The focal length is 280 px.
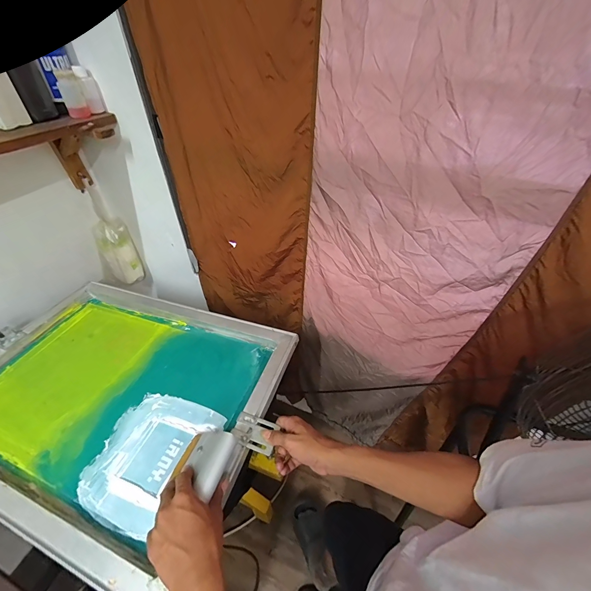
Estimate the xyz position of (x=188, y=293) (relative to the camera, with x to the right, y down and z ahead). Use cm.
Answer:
(-42.6, -0.7, 111.2)

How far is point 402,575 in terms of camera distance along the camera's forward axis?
365 millimetres

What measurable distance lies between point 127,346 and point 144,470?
0.308 m

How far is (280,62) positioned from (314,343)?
71.9cm

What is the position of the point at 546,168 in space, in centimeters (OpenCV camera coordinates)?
(36.4, -18.4, 40.6)

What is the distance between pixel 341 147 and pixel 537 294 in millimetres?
439

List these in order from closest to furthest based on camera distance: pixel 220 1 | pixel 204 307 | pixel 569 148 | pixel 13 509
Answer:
pixel 569 148 < pixel 13 509 < pixel 220 1 < pixel 204 307

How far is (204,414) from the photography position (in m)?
0.541

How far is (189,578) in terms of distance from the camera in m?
0.288

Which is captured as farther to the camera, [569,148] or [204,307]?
[204,307]

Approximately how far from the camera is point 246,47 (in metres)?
0.502

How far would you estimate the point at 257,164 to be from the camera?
0.646 metres

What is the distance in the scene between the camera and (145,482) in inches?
18.18

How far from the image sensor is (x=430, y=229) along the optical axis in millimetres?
511

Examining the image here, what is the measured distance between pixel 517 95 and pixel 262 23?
414 mm

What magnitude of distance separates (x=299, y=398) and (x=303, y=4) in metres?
1.213

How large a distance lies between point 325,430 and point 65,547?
3.577ft

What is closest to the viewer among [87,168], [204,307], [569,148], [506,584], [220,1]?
[506,584]

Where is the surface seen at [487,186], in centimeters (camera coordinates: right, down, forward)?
(29.9, -16.9, 43.4)

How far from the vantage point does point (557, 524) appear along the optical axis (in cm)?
22.0

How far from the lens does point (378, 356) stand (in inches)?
31.20

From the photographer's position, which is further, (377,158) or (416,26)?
(377,158)

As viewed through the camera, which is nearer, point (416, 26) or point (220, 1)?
point (416, 26)
